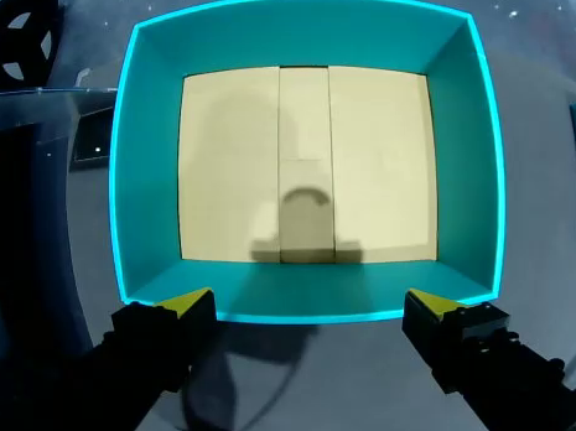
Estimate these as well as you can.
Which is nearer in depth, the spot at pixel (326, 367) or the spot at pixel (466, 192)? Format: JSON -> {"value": "spot at pixel (466, 192)"}
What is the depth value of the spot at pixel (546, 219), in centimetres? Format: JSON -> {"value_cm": 29.6}
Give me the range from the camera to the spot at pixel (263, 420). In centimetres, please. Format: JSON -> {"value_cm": 37.0}
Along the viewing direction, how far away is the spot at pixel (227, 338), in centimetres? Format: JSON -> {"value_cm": 36.0}
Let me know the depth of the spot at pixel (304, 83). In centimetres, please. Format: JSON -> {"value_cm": 31.7}
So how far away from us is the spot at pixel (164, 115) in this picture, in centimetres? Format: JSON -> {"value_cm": 29.5}
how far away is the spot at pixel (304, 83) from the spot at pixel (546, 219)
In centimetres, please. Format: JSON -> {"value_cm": 48.0}
